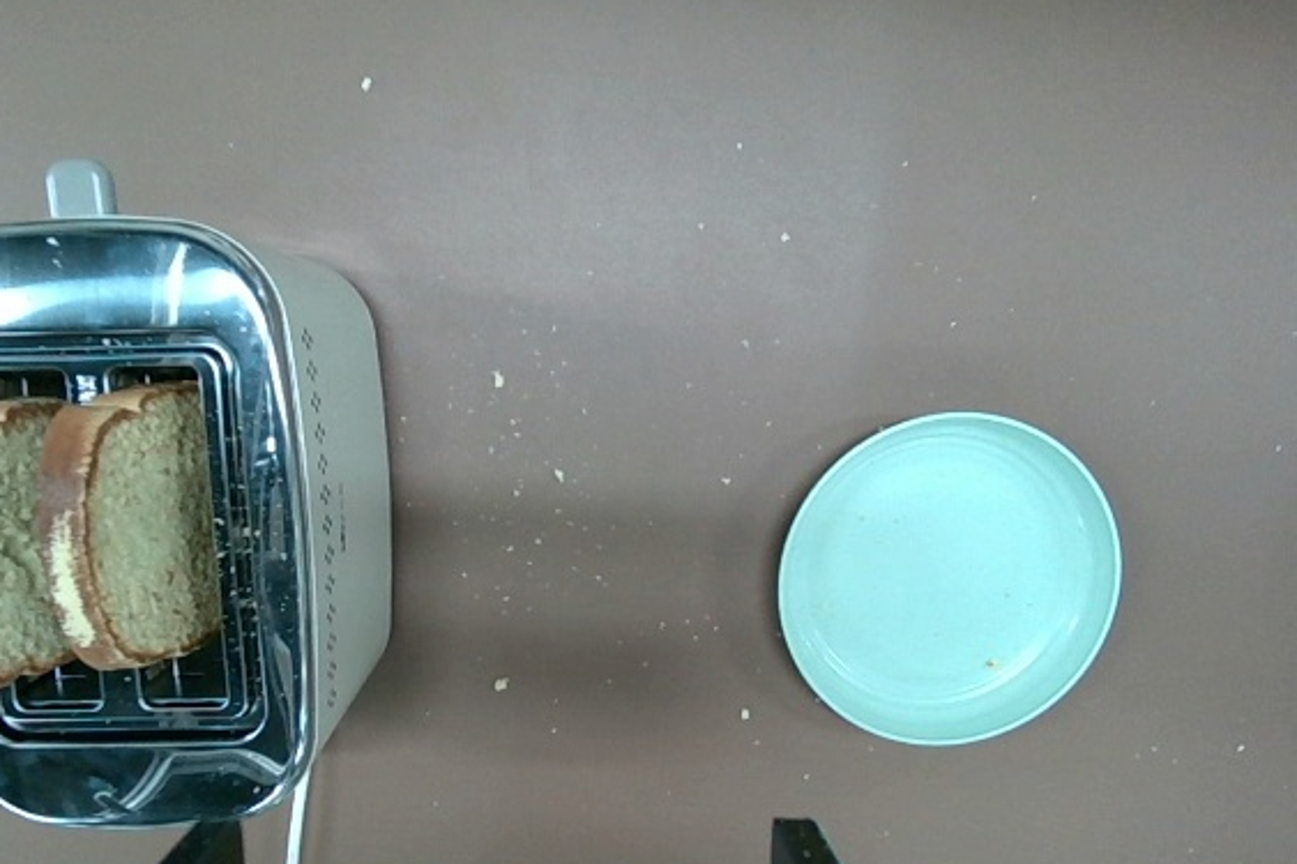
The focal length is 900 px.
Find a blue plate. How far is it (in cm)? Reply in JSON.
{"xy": [952, 565], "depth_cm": 52.8}
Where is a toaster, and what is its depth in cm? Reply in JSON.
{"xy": [81, 305], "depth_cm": 33.2}
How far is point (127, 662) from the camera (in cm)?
32.4
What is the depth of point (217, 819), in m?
0.370
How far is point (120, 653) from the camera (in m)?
0.320
